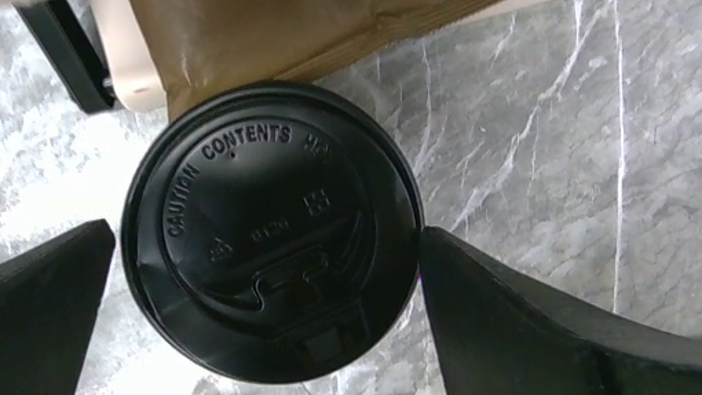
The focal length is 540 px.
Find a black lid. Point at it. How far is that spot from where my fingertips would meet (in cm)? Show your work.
Where the fingertips would meet: pixel (263, 234), depth: about 14.9 cm
Black lid: pixel (273, 225), depth: about 15.0 cm
Ahead = object depth - fingertip depth = 15.0 - 14.9 = 0.1 cm
Right of the fingertips: about 0.3 cm
Down from the fingertips: about -0.2 cm
Total distance = sqrt(ahead^2 + right^2 + down^2) = sqrt(0.1^2 + 0.3^2 + (-0.2)^2) = 0.4 cm
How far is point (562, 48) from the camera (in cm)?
26.4
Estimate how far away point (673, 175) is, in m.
0.272
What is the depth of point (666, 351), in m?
0.065
